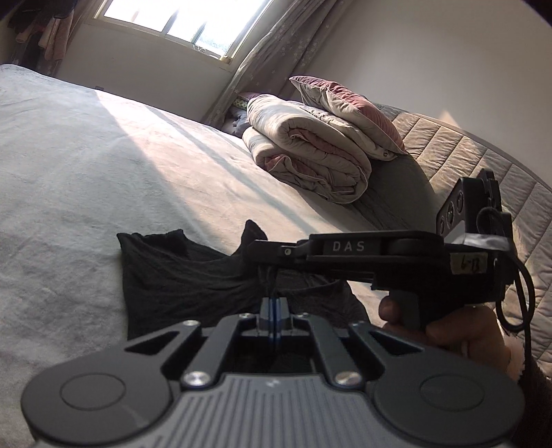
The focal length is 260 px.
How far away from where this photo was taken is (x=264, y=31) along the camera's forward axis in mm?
1737

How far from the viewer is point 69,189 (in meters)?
0.25

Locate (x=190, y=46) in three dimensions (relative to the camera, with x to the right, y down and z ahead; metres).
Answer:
(-0.702, -1.705, 1.666)

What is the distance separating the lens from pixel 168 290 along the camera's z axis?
0.21 meters

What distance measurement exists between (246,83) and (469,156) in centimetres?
177.3

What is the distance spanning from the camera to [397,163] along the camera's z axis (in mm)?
1090

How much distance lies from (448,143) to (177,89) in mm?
2045

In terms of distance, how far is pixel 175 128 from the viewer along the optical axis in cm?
82.2

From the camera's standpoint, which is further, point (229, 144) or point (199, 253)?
point (229, 144)

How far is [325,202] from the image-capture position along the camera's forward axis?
3.186ft

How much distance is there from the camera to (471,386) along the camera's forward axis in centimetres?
4.6

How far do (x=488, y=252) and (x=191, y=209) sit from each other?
14.61 inches

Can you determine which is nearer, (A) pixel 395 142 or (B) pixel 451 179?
(B) pixel 451 179

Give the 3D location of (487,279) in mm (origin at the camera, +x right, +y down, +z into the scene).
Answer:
(131, 22, 115)

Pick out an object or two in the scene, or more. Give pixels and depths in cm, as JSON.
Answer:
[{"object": "quilted headboard", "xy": [459, 155], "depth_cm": 87.7}, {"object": "T-shirt", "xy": [179, 272], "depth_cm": 23.1}, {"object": "folded duvet", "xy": [304, 151], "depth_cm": 91.3}, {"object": "grey bedspread", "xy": [69, 165], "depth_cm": 28.8}]

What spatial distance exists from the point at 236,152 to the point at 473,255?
936 millimetres

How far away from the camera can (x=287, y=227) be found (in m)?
0.53

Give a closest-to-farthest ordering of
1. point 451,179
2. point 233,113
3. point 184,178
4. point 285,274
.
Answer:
point 285,274, point 184,178, point 451,179, point 233,113
